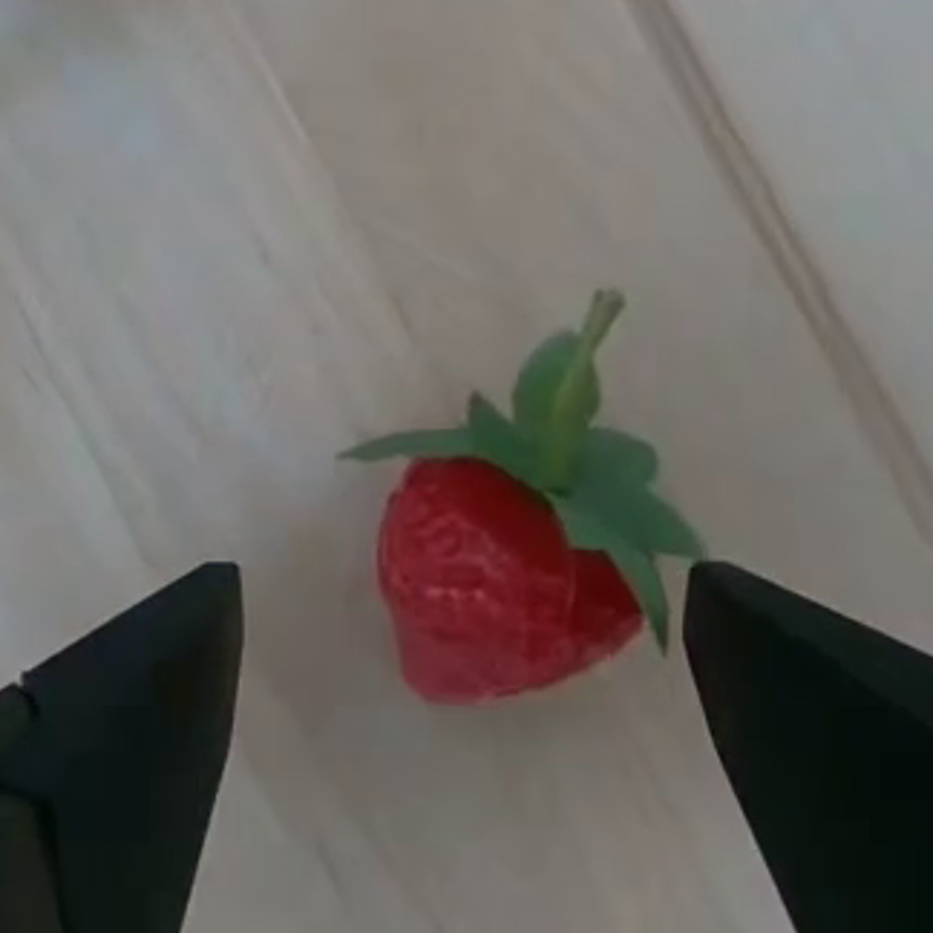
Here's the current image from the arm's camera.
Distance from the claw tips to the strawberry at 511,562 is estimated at 0.016 metres.
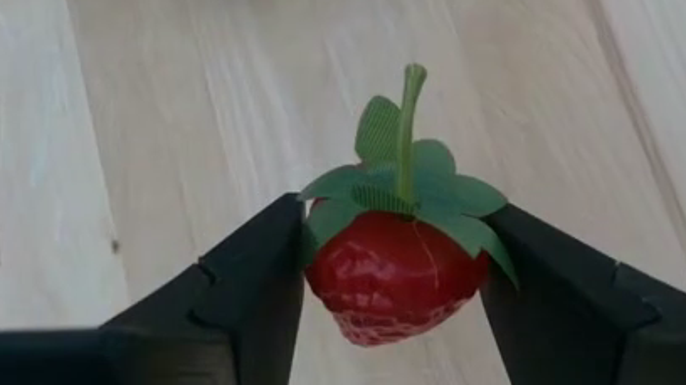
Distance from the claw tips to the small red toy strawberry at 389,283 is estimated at 0.032 metres.
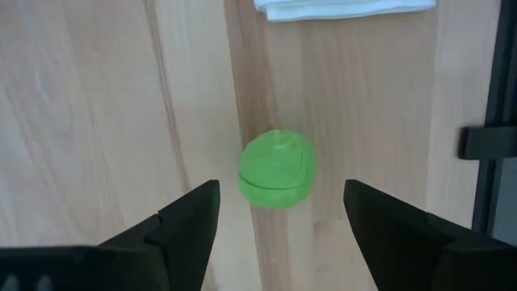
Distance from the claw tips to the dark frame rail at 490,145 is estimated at 0.174 metres.
